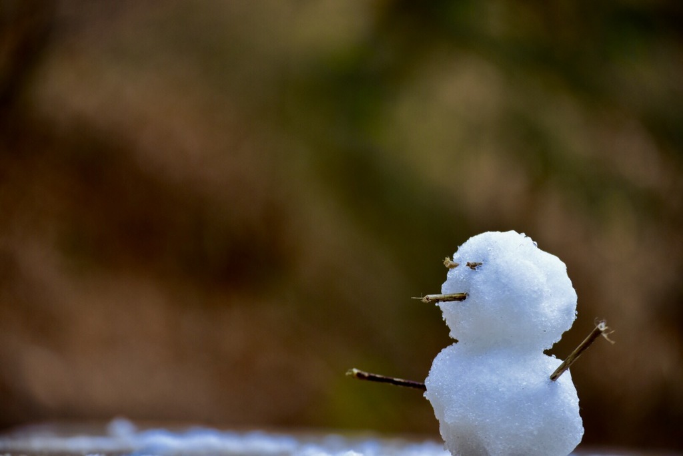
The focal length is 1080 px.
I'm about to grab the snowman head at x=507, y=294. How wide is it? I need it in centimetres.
6.6 centimetres
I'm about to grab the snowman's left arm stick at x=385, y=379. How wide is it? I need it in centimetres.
0.3 centimetres
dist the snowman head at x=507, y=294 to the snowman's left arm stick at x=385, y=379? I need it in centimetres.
7.3 centimetres
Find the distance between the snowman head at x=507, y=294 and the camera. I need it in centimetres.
53.0 centimetres
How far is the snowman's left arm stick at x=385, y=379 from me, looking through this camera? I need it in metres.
0.531 metres
